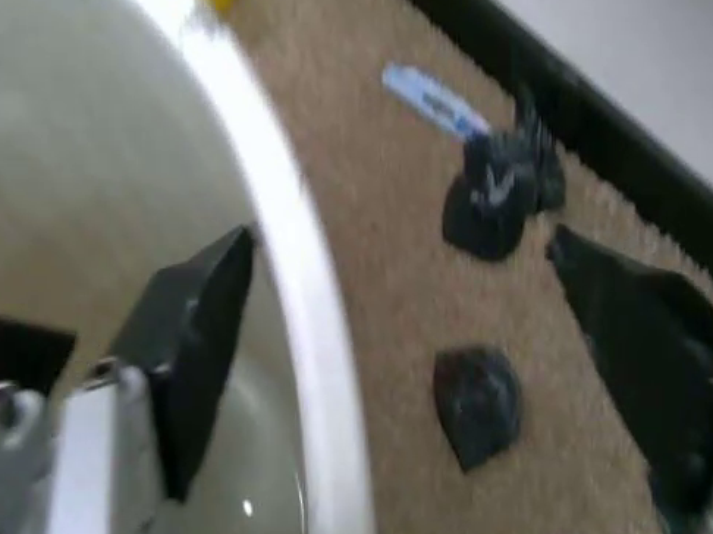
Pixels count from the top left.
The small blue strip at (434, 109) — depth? 40.1 centimetres
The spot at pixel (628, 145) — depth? 34.2 centimetres
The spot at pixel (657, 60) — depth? 29.4 centimetres
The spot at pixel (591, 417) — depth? 33.2 centimetres
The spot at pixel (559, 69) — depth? 35.3 centimetres
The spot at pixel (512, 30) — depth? 36.7 centimetres
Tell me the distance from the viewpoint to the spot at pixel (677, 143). 31.6 centimetres
